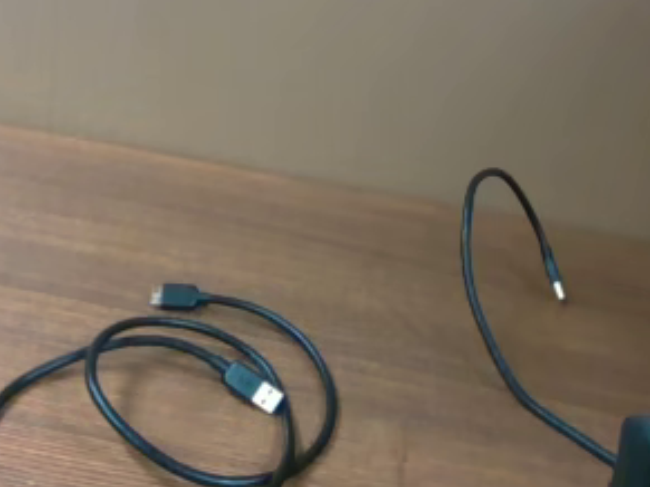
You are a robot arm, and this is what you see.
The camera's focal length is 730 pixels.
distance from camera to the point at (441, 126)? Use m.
Approximately 0.618 metres.
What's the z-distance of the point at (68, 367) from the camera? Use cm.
Approximately 37.1 centimetres.
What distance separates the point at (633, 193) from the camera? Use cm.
Approximately 64.6 centimetres.
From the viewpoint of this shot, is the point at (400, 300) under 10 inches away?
No.
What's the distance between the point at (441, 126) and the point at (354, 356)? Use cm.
Approximately 26.2 centimetres.
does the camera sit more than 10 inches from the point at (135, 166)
Yes.
